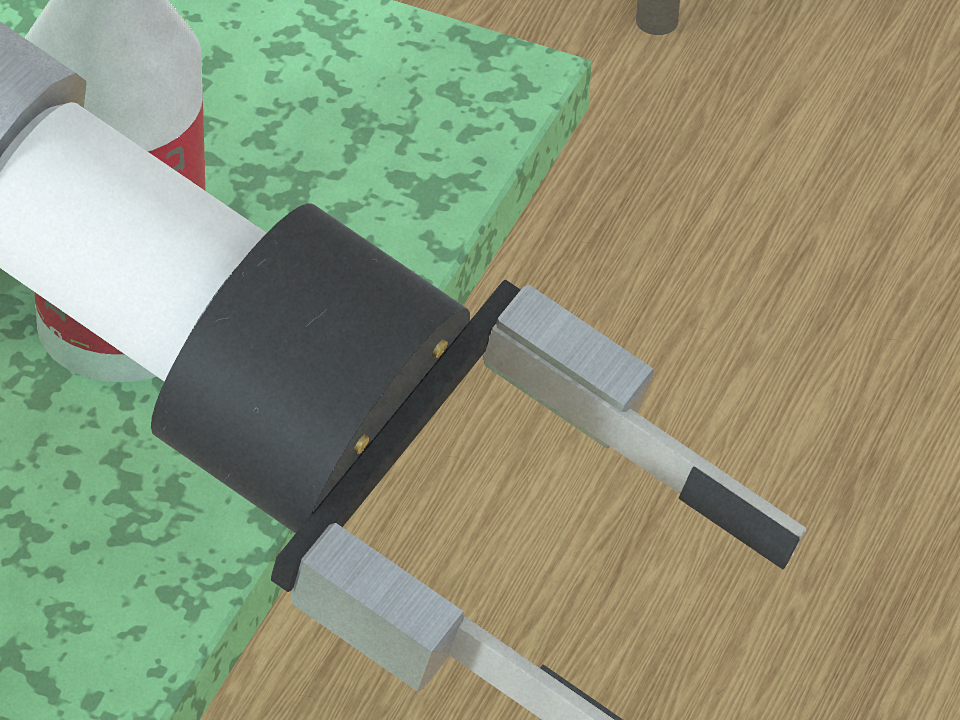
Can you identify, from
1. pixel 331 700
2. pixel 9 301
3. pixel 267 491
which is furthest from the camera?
pixel 331 700

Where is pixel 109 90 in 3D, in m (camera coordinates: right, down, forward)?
(-0.133, -0.097, 1.493)

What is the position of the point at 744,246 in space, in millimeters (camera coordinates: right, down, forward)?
(165, -71, 2592)

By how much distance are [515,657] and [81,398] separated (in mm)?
613

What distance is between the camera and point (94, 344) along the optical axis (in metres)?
1.578

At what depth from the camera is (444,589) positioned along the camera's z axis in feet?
7.819

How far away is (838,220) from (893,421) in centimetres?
17.6

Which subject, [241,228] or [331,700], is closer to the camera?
[241,228]

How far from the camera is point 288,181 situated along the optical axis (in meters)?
1.674

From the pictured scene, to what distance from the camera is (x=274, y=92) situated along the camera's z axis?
1.712 meters

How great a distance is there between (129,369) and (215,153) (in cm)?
13.3

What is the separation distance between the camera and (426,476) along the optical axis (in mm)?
2446

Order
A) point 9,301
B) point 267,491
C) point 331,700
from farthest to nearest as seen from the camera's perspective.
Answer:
point 331,700 → point 9,301 → point 267,491

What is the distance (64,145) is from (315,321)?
81 millimetres

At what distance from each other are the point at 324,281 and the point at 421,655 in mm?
93

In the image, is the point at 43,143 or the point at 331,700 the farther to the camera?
the point at 331,700

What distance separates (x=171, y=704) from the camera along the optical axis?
1480 millimetres

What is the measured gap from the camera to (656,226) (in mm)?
2603

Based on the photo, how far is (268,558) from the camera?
1531 mm

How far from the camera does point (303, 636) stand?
92.74 inches

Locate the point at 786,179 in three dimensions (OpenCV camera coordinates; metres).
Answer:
(0.194, -0.114, 2.636)

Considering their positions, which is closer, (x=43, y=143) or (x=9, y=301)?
(x=43, y=143)

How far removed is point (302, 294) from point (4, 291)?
2.095ft
